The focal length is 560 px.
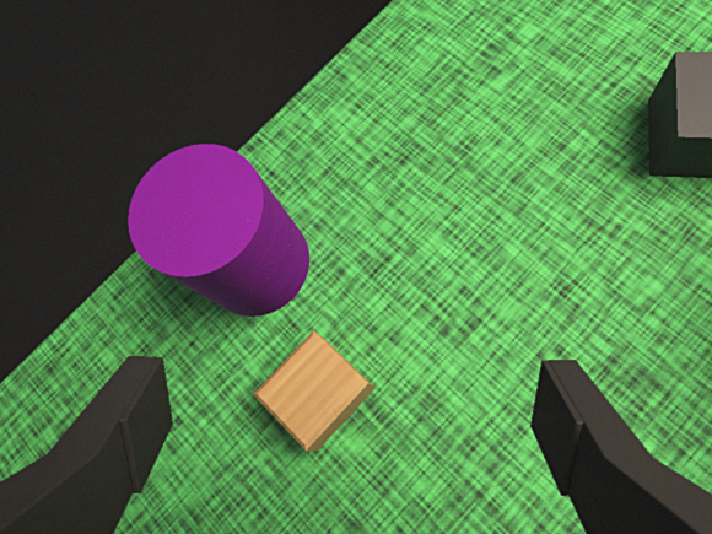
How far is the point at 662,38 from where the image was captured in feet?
0.79

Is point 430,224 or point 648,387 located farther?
point 430,224

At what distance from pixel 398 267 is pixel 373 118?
0.232ft

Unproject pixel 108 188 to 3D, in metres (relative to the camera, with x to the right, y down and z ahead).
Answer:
(-0.586, -0.186, 1.335)

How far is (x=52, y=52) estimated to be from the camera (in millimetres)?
1491

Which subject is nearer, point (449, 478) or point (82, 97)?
point (449, 478)

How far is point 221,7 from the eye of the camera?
1.44 metres

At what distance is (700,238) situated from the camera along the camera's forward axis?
21.2 cm

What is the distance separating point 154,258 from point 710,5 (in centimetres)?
25.0

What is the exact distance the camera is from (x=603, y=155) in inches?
9.00

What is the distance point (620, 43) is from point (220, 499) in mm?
250

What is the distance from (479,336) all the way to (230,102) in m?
1.26

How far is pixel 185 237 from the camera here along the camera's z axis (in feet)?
0.59

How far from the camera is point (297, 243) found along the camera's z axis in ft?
0.72

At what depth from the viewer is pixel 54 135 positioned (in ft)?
4.62

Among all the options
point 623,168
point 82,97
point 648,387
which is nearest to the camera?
point 648,387

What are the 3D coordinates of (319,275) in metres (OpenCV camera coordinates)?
(-0.015, 0.004, 0.234)
